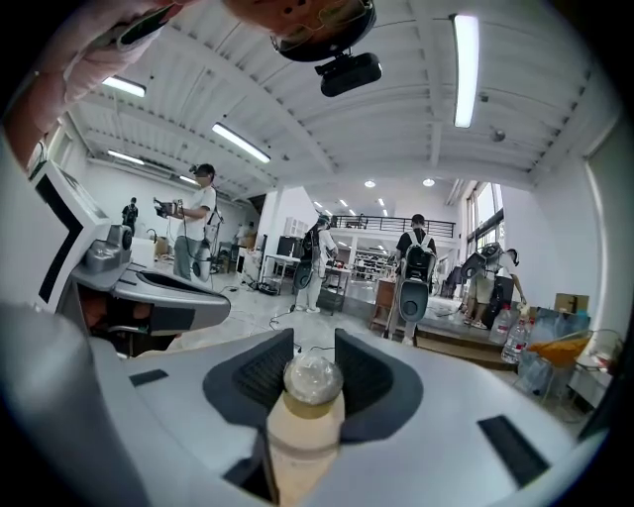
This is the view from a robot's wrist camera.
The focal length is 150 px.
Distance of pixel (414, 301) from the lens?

Approximately 1356 millimeters.

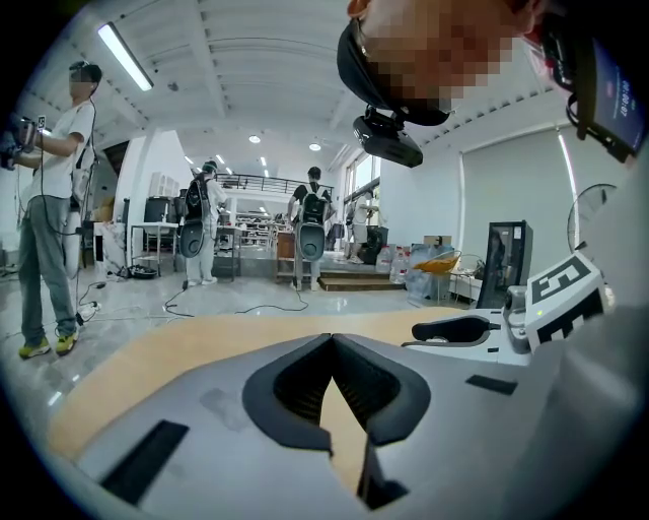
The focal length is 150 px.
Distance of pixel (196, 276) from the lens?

Approximately 1511 millimeters.

